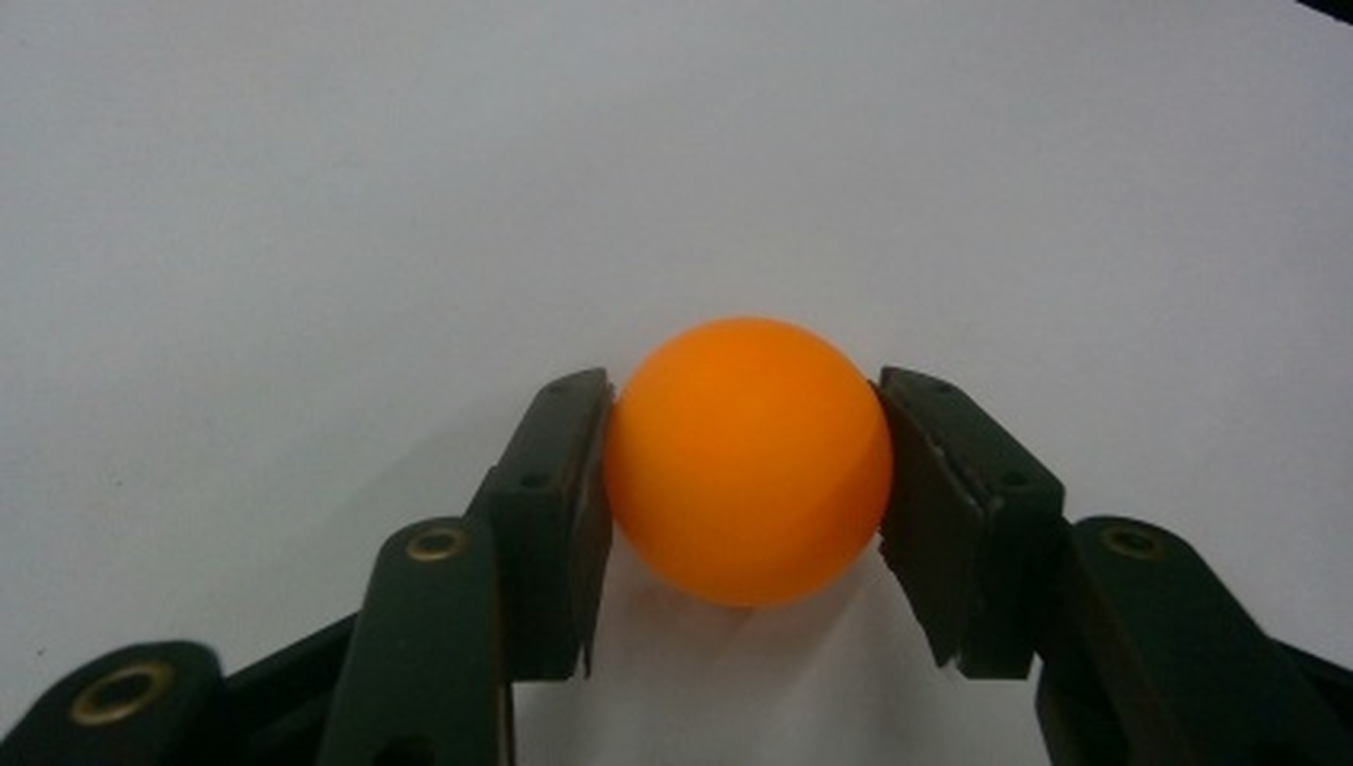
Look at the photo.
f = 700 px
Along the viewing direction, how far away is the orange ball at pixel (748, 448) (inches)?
2.8 inches
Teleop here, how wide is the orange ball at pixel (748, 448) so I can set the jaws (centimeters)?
3.3 centimeters
